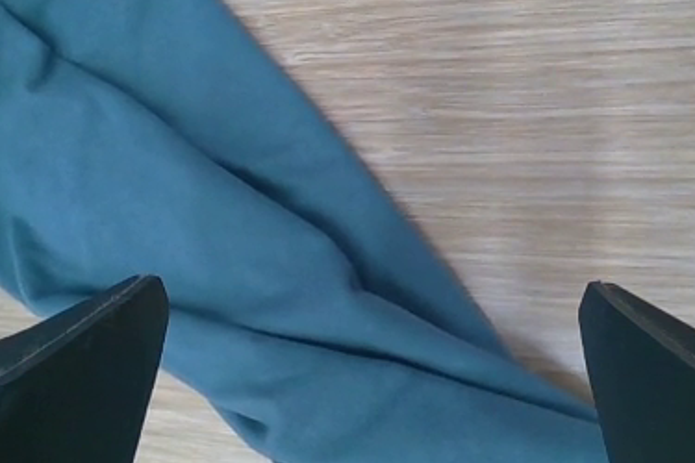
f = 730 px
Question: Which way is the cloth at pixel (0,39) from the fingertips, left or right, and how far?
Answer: 16.1 cm left

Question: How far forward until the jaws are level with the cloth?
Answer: around 17.2 cm

